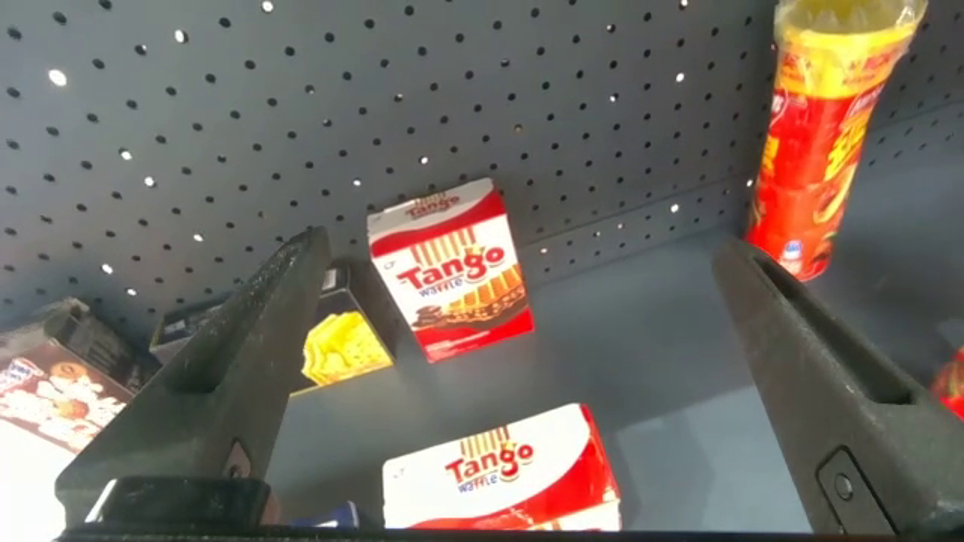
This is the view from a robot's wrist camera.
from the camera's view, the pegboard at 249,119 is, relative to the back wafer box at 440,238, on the left.
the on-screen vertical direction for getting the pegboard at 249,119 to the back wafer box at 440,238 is down
